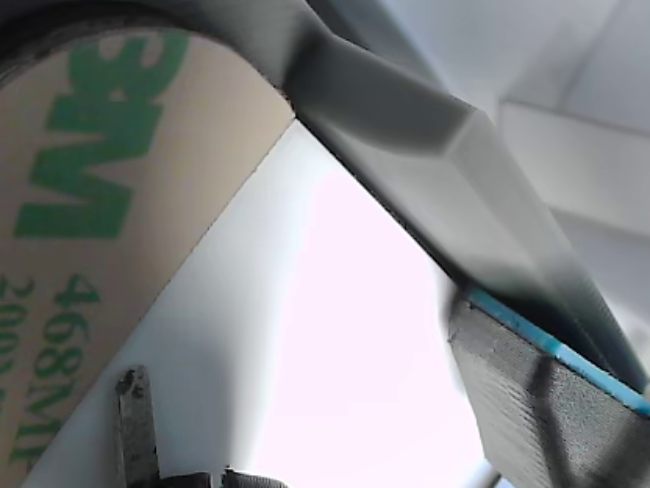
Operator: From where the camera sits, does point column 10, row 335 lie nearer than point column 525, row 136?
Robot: yep
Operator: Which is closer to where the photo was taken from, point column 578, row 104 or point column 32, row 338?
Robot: point column 32, row 338
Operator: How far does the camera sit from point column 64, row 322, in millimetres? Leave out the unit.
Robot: 98
